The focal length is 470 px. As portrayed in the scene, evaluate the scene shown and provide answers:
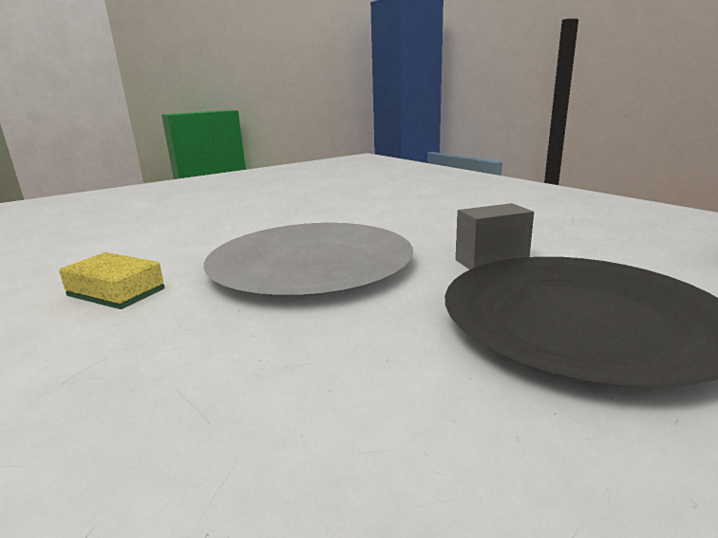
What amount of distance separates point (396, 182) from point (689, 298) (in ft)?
2.187

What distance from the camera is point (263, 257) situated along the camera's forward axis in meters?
0.596

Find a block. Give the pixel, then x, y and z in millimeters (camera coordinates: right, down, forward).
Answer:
(493, 233), at (150, -39, 523)

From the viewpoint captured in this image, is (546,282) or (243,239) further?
(243,239)

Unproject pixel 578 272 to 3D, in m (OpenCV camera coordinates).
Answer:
(0.232, 0.004, 0.493)

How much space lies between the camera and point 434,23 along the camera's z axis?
222.3 centimetres

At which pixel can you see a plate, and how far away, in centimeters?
[308, 258], 58.7 centimeters

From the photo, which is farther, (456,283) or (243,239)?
(243,239)

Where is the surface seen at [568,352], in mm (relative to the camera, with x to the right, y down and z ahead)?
(164, 65, 366)

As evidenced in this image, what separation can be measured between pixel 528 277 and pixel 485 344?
0.166 meters

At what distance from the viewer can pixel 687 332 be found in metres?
0.380

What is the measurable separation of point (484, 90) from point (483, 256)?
7.768 feet

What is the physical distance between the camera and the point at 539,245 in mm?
610

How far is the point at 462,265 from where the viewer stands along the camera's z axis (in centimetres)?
55.6

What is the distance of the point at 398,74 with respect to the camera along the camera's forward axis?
7.256 ft

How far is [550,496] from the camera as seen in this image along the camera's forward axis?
0.246 meters

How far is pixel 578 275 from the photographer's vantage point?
0.489 m

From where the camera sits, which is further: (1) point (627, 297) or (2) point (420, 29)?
(2) point (420, 29)

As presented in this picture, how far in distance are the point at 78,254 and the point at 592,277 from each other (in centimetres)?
64.6

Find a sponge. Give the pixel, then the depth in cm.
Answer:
[112,280], 47.0 cm
